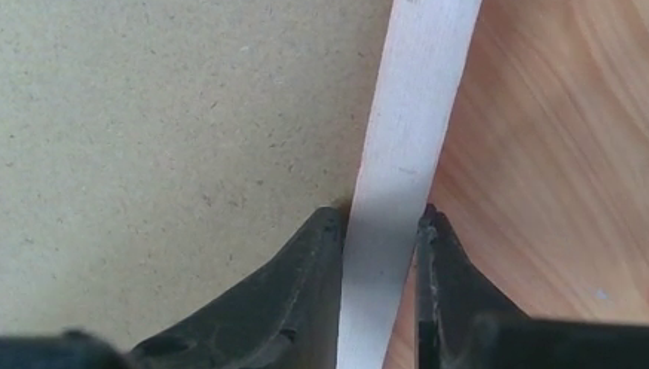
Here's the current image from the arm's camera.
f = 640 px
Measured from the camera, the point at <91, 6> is 14.6 cm away.
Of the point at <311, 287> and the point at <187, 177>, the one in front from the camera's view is the point at <311, 287>.
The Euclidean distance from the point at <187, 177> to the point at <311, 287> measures 7.3 cm.
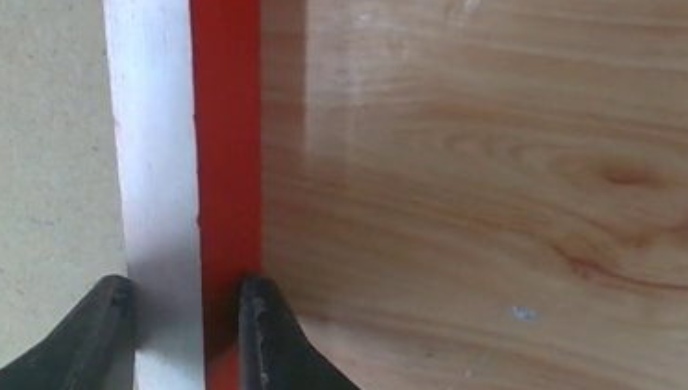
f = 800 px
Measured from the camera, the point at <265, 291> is 13.0 cm away.
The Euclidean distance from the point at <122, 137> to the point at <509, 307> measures 6.8 cm.
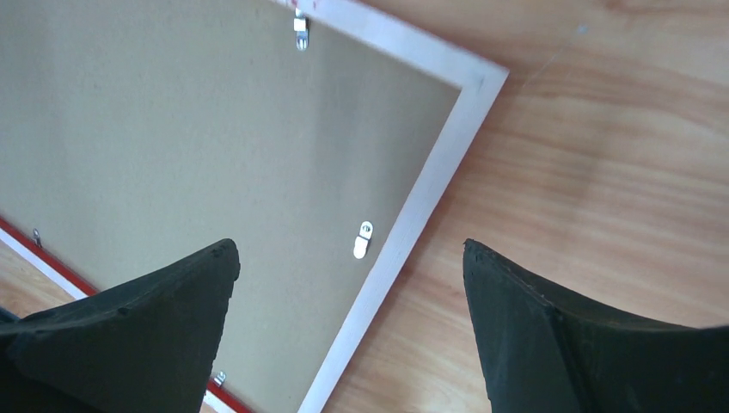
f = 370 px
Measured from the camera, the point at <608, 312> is 7.6 cm away.
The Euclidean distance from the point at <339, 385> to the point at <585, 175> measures 22.3 cm.
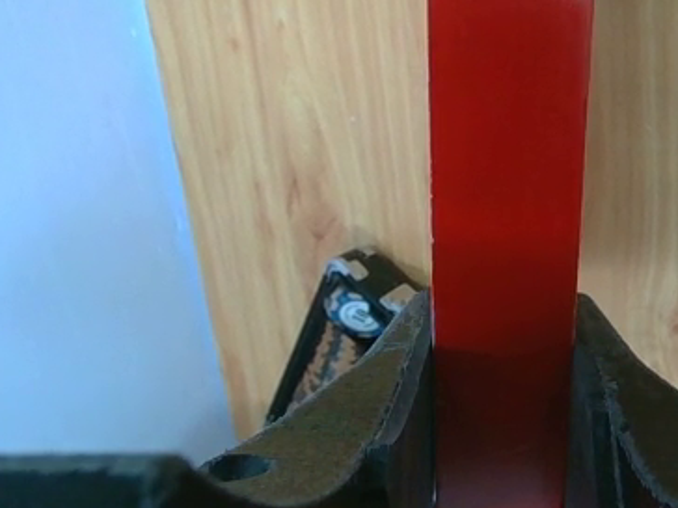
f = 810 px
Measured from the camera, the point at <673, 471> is 6.7 cm away.
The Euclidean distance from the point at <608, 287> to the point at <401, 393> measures 35.7 cm.
